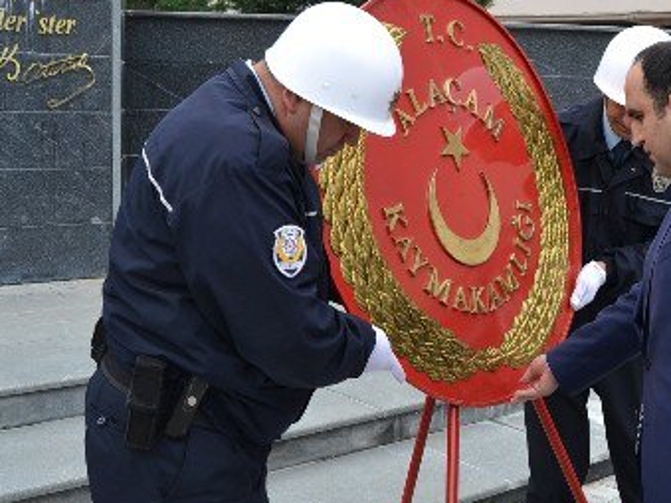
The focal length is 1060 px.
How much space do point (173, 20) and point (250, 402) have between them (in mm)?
5730

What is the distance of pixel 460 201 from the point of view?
280 centimetres

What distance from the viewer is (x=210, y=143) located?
2.04 metres

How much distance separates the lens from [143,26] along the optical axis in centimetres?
753

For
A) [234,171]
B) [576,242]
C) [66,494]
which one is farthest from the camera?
[66,494]

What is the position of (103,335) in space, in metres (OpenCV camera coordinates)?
(-0.48, 0.18, 2.32)

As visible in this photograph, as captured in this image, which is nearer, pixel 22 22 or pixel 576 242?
pixel 576 242

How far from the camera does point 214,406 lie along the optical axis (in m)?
2.20

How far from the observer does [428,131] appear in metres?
2.72

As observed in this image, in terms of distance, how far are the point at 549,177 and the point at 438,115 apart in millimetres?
540

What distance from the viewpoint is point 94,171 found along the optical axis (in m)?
7.00

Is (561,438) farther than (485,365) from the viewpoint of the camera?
Yes

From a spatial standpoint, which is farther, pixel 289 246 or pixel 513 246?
pixel 513 246

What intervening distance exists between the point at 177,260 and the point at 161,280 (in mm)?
56

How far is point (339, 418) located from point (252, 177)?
2846 mm

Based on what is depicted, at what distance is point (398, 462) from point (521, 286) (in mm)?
1904

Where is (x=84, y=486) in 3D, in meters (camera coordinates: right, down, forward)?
(-0.90, 0.85, 3.98)

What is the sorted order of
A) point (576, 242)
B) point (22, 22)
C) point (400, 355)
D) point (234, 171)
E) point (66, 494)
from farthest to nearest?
point (22, 22) > point (66, 494) > point (576, 242) > point (400, 355) > point (234, 171)

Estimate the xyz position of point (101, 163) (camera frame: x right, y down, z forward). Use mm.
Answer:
(-1472, -558, 7022)

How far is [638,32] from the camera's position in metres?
3.19

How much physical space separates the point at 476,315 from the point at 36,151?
457 cm

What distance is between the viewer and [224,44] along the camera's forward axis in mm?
7581

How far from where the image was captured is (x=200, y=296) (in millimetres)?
2078
